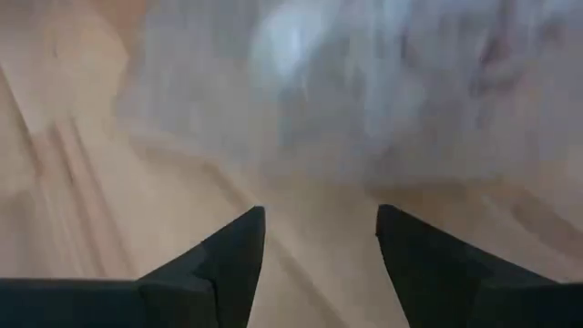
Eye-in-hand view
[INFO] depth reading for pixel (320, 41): 20cm
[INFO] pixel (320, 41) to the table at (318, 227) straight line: 13cm
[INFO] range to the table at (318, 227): 15cm
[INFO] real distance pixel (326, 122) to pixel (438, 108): 6cm
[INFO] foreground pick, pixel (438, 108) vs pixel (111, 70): Pixel (438, 108)
